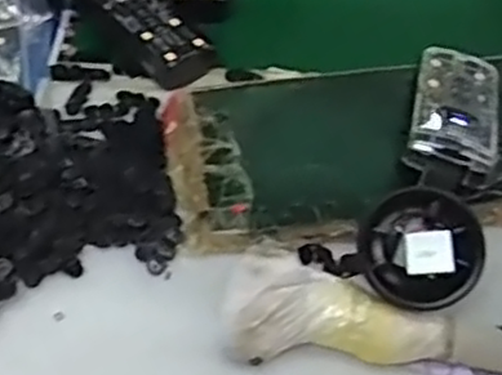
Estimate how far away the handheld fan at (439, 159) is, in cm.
42.3
